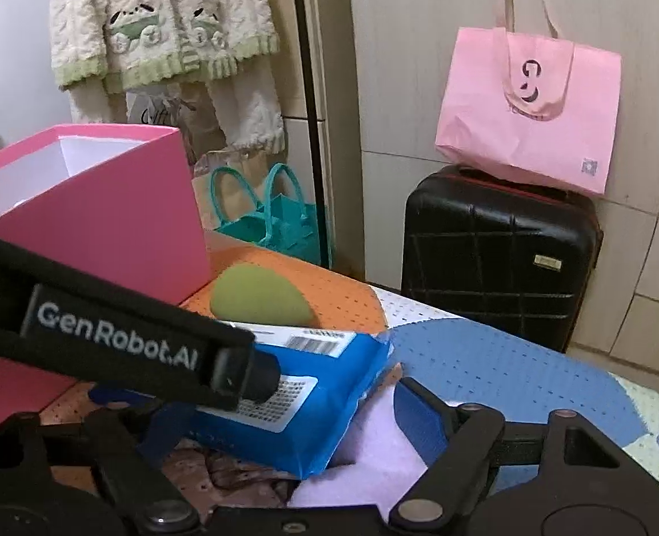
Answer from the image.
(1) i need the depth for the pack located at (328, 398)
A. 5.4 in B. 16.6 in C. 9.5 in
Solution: A
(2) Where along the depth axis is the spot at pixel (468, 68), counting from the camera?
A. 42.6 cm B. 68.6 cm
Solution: B
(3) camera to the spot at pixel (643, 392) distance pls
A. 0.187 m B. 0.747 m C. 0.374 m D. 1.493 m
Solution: A
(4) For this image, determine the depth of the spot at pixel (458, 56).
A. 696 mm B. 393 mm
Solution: A
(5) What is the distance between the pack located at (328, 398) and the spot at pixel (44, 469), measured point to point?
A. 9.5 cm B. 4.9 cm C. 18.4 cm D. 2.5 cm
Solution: A
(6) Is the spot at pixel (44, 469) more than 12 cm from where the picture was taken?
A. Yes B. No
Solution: B
